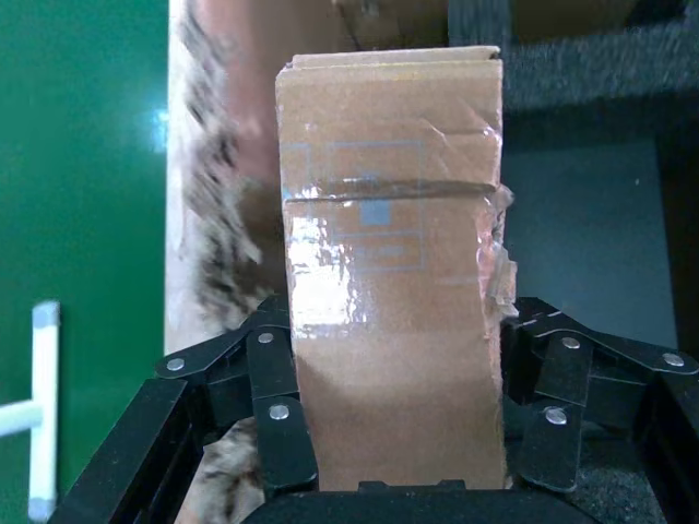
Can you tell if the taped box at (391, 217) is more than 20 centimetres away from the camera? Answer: nope
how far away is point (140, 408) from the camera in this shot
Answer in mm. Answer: Approximately 101 millimetres.
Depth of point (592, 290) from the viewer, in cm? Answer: About 38.7 centimetres.
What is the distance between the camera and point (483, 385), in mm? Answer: Roughly 119 millimetres from the viewpoint.
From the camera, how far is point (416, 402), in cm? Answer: Roughly 12.0 centimetres.
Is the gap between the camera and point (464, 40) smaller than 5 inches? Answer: nope
